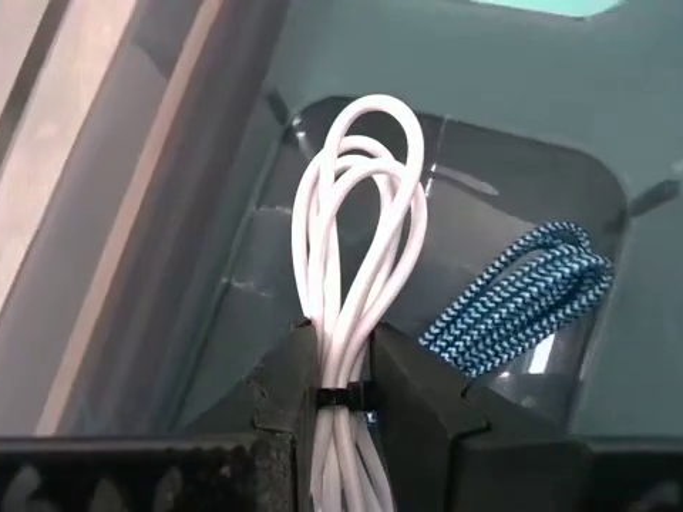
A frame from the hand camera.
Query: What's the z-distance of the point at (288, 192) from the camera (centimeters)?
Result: The point at (288, 192) sits about 16.9 cm away.
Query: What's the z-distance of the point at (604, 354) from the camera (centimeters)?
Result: The point at (604, 354) sits about 14.6 cm away.
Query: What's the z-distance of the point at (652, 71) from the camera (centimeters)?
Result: The point at (652, 71) sits about 16.3 cm away.
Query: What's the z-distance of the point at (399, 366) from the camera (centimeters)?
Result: The point at (399, 366) sits about 8.1 cm away.
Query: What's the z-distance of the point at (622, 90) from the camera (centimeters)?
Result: The point at (622, 90) sits about 16.3 cm away.
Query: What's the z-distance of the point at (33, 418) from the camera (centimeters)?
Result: The point at (33, 418) sits about 16.5 cm away.
